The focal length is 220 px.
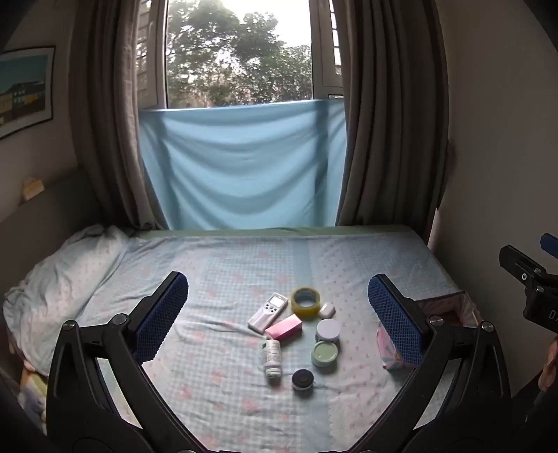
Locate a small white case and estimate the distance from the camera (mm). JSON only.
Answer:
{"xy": [327, 309], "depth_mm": 628}

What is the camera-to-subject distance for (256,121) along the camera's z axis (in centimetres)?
105.8

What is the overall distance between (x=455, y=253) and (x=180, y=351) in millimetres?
1246

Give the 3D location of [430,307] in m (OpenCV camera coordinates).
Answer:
(0.474, 0.295, 0.504)

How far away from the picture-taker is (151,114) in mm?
1001

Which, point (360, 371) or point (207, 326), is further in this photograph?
point (207, 326)

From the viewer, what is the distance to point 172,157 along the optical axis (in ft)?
3.724

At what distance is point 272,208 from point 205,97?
0.759 m

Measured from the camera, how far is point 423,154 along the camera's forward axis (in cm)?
88.8

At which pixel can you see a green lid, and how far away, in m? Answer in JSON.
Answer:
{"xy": [324, 353], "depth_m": 0.474}

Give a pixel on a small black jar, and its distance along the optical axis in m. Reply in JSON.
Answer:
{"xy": [302, 379], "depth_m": 0.405}

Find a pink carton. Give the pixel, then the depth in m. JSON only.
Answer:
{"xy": [284, 327], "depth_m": 0.556}

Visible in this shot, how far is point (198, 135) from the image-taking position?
1.084 metres

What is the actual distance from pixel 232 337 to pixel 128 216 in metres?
0.940

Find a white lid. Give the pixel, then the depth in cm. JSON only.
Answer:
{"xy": [328, 330], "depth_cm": 52.4}

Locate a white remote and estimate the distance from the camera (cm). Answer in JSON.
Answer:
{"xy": [267, 311], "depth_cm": 63.6}

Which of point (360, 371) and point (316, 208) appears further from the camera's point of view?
point (316, 208)

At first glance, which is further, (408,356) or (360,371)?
(360,371)

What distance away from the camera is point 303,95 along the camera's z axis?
1.024m

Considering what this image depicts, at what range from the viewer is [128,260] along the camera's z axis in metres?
0.846

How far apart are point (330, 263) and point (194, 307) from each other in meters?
0.548

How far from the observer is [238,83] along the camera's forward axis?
3.254 feet

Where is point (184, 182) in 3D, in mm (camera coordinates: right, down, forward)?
(-572, -192, 1206)
